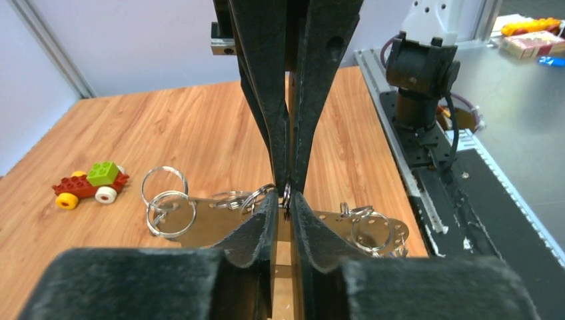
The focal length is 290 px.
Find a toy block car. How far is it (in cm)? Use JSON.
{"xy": [75, 188], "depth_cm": 44.9}
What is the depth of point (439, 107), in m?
0.512
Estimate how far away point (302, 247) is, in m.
0.082
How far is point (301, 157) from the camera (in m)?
0.141
